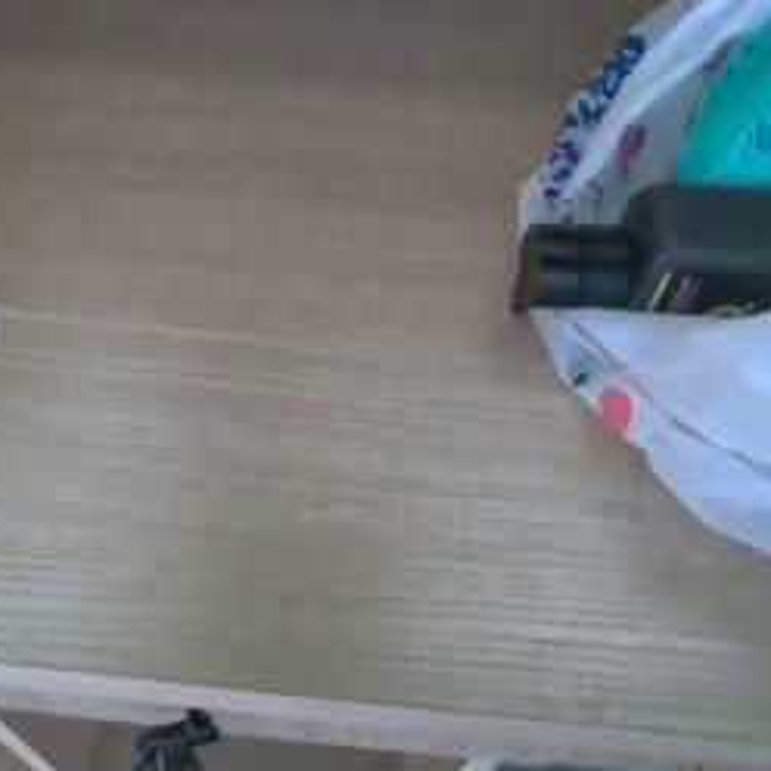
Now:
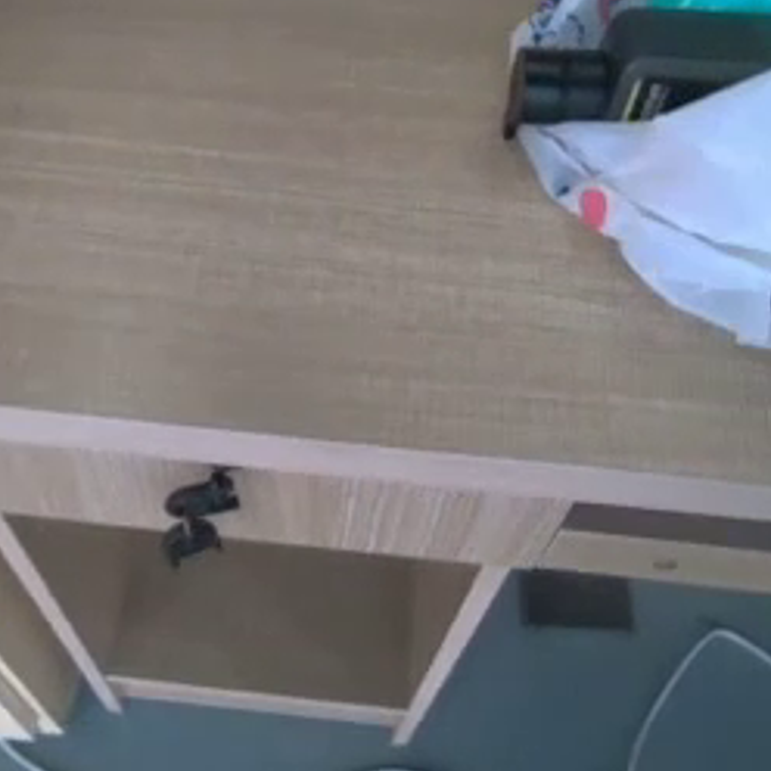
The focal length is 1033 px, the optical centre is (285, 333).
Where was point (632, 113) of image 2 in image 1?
[659, 304]
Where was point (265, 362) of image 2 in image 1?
[246, 597]
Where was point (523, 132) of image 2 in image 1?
[536, 312]
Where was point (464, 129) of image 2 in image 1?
[469, 300]
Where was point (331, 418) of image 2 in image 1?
[320, 670]
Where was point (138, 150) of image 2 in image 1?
[105, 329]
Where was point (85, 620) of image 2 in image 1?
[60, 749]
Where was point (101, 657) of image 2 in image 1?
out of view
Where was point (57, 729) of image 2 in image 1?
out of view
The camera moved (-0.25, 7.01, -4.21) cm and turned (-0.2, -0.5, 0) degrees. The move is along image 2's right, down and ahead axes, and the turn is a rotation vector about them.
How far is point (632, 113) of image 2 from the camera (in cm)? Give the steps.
In image 1: (659, 304)
Lens distortion: small
With the camera's turn undone = (659, 304) rotated by (0.2, 0.5, 0) degrees = (669, 300)
Shift in y = 300 − 113 = 187 px
Pixels from centre = 300 − 333 = -33 px
Depth = (focal length × move down − pixels from centre × move ahead) / shift = (1033 × 7.01 − (-33) × (-4.21)) / 187 = (7241.33 − 138.93) / 187 = 7102.4 / 187 = 38.0 cm
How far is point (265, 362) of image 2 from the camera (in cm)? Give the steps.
In image 1: (246, 597)
Lens distortion: small
With the camera's turn undone = (246, 597) rotated by (0.2, 0.5, 0) degrees = (255, 593)
Shift in y = 593 − 362 = 231 px
Pixels from centre = 593 − 333 = 260 px
Depth = (focal length × move down − pixels from centre × move ahead) / shift = (1033 × 7.01 − 260 × (-4.21)) / 231 = (7241.33 − (-1094.6)) / 231 = 8335.93 / 231 = 36.1 cm
